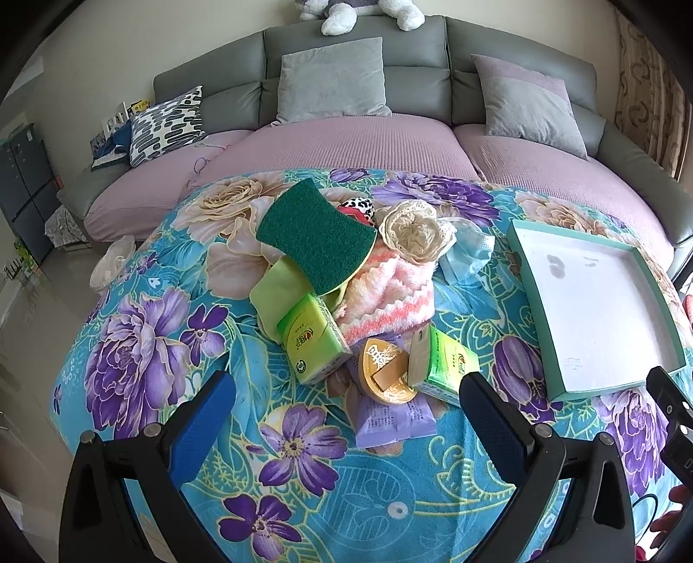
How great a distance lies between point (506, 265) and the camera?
0.276 m

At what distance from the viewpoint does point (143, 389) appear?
20.8cm

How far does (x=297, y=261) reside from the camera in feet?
0.728

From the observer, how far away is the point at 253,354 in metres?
0.235

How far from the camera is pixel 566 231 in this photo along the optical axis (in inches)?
10.48

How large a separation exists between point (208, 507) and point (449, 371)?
21.7cm

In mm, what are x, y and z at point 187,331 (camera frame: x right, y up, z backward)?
(-172, -37, -253)

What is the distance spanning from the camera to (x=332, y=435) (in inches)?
7.23

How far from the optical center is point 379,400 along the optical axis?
0.161 m

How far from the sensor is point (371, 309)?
22.9 centimetres

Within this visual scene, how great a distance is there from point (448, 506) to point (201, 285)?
341 mm

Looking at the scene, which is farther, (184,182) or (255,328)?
(184,182)

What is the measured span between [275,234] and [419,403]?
0.598 feet

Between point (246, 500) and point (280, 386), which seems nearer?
point (246, 500)

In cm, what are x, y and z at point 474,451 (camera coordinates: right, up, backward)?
(10.0, -11.8, -16.3)

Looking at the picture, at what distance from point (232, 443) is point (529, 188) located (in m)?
0.648

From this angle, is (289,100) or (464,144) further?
(289,100)

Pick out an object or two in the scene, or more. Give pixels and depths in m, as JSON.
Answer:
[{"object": "blue face mask", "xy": [467, 255], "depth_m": 0.258}, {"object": "lilac packet", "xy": [393, 420], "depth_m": 0.173}, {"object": "floral tablecloth", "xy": [143, 347], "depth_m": 0.241}, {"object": "cream crocheted flower", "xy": [416, 232], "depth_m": 0.256}, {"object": "lime cloth", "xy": [278, 290], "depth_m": 0.245}, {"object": "pink-and-white fluffy towel", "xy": [386, 299], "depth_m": 0.232}]
